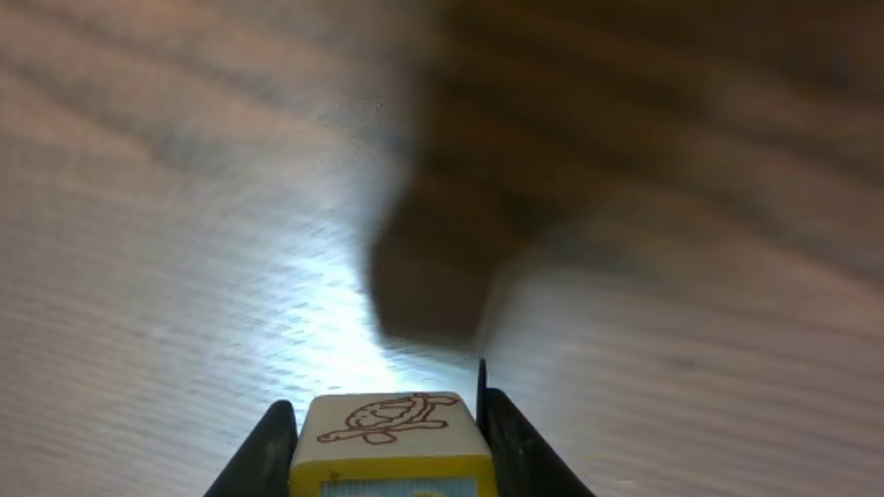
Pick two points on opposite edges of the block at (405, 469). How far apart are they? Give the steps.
Real size ≈ 2.8 cm
Edges: (291, 469), (493, 469)
Apparent size = 493 - 291 = 202 px
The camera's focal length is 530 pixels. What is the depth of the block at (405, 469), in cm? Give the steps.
Depth = focal length · real size / apparent size = 530 · 2.8 / 202 = 7.3 cm
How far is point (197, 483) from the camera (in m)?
0.154
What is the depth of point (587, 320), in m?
0.117
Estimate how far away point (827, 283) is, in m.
0.106
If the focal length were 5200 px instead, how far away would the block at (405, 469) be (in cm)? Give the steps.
Depth = focal length · real size / apparent size = 5200 · 2.8 / 202 = 72.1 cm
